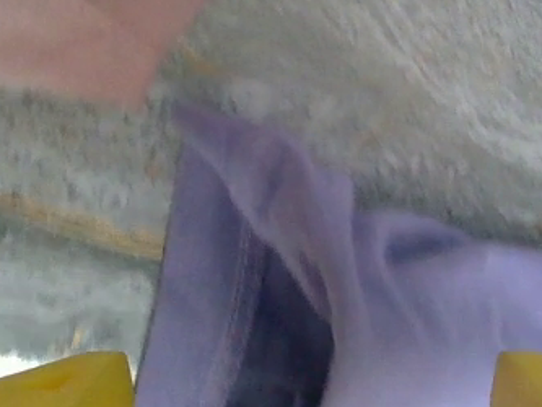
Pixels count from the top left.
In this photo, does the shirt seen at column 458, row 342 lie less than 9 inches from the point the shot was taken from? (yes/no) Yes
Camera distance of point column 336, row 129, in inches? 5.6 inches
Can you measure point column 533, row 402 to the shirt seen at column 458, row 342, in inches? 3.3 inches
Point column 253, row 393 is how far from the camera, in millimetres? 159 millimetres
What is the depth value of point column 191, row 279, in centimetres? 14.4 centimetres
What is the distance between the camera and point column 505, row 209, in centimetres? 16.5 centimetres
